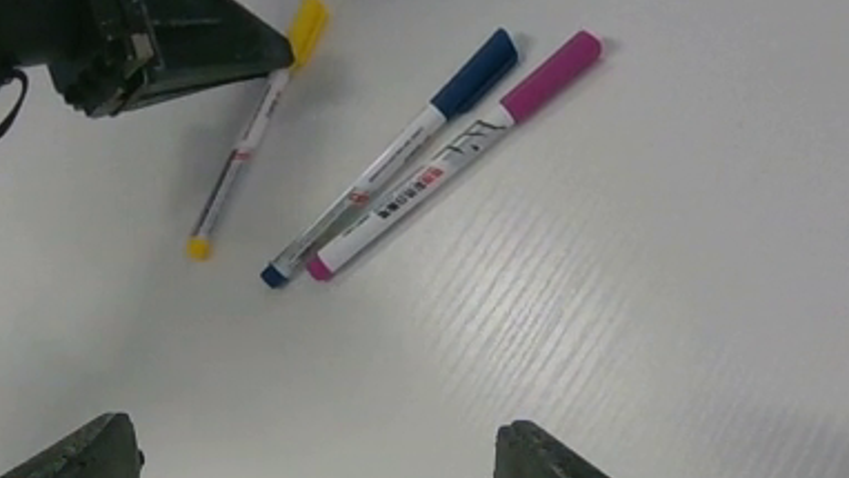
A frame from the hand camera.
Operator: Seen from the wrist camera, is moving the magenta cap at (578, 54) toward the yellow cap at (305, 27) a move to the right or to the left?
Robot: Left.
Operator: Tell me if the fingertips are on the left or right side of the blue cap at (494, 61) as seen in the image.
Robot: Left.
